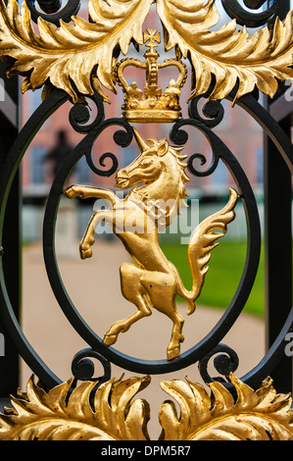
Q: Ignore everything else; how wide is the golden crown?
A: The golden crown has a width of 11 cm.
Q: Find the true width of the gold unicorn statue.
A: The real-world width of the gold unicorn statue is close to 26 cm.
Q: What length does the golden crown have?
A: The object referred to as the golden crown is roughly 16 cm long.
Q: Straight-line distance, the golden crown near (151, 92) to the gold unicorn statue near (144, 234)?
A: The estimated distance from the gold unicorn statue near (144, 234) to the golden crown near (151, 92) is 25 cm.
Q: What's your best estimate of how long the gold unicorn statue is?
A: From one end to the other, the gold unicorn statue is roughly 41 cm.
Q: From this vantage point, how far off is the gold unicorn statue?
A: Relative to the camera, the gold unicorn statue sits at a depth of 152 cm.
